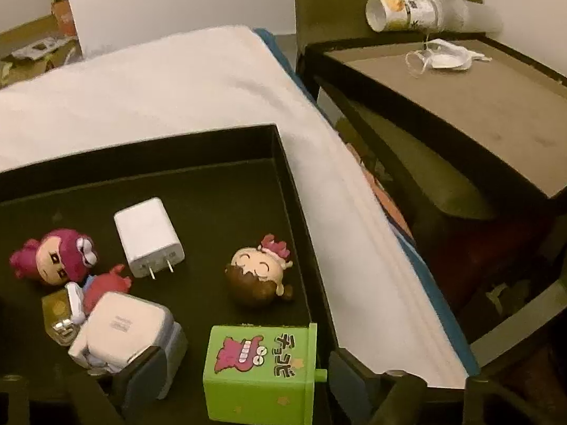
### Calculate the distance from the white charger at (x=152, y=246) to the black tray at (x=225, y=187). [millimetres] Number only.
87

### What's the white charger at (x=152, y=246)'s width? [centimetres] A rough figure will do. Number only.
4

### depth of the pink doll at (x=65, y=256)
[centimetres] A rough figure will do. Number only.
24

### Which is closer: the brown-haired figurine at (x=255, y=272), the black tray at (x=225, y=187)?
brown-haired figurine

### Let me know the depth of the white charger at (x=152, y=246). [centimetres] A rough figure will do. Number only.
25

